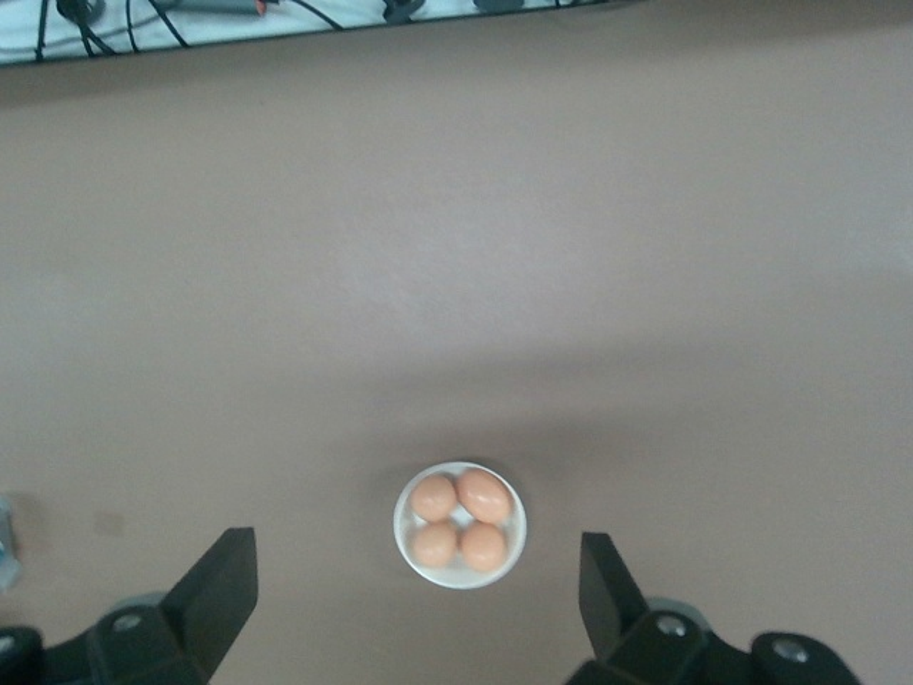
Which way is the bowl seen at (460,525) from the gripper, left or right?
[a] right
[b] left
[a] right
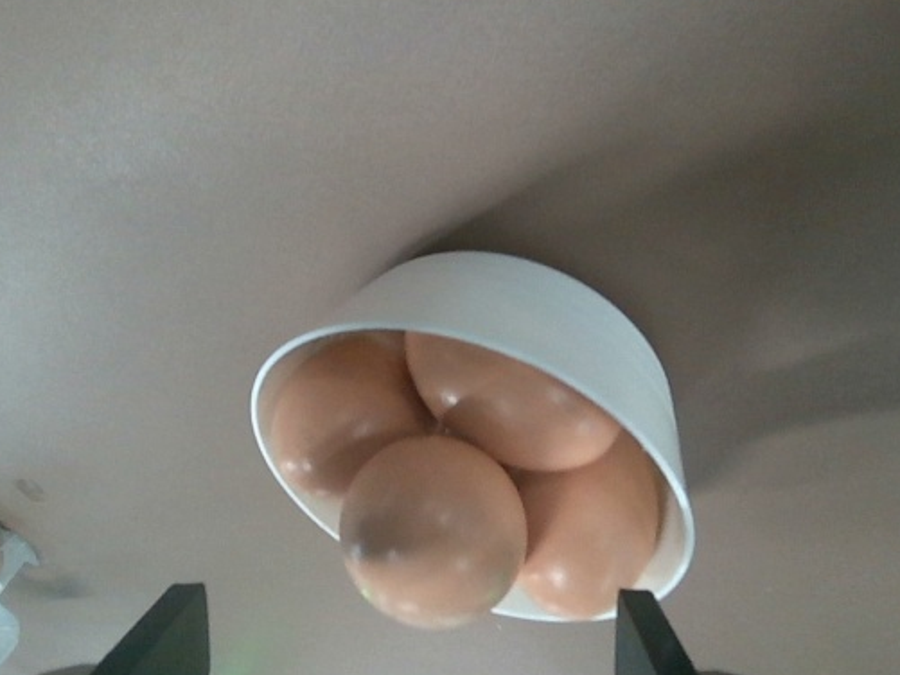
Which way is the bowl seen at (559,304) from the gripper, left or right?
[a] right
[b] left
[a] right
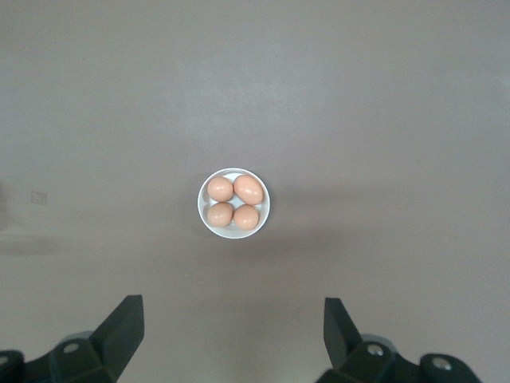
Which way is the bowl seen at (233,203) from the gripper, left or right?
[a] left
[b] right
[a] left
